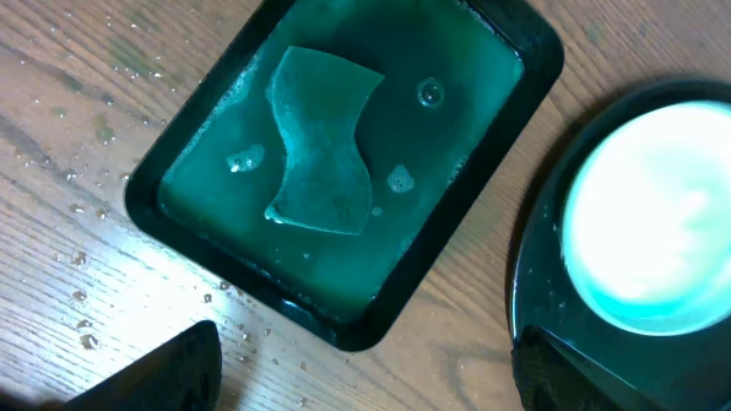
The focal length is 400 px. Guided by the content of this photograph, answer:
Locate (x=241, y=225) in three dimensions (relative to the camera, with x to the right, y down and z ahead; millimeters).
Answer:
(-87, 14, 278)

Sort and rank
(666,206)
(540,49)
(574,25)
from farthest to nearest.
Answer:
(666,206)
(574,25)
(540,49)

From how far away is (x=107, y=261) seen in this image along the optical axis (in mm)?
264

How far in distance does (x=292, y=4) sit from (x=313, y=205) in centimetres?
14.0

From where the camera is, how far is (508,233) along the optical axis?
33.2cm

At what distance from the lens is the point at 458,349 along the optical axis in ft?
1.09

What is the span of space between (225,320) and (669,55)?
1.443 ft

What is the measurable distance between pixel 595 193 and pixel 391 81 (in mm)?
201

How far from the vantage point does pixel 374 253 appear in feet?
1.00

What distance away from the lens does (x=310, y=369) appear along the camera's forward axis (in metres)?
0.30

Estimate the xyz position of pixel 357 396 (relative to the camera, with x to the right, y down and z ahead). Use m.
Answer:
(-0.006, 0.151, 0.314)

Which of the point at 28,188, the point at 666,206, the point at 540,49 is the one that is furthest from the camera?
the point at 666,206

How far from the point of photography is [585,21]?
1.088 ft

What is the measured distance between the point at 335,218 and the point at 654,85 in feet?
0.98

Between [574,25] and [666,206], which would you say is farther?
[666,206]

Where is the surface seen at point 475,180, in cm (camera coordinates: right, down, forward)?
(8.2, -1.8, 29.9)

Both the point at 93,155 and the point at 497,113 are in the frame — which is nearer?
the point at 93,155

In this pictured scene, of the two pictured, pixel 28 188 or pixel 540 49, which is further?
pixel 540 49

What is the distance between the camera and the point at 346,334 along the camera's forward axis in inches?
11.74

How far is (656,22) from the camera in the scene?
0.35 meters

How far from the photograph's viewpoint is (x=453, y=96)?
12.10 inches

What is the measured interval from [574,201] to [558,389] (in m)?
0.30

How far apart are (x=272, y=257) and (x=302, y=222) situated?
0.04 m
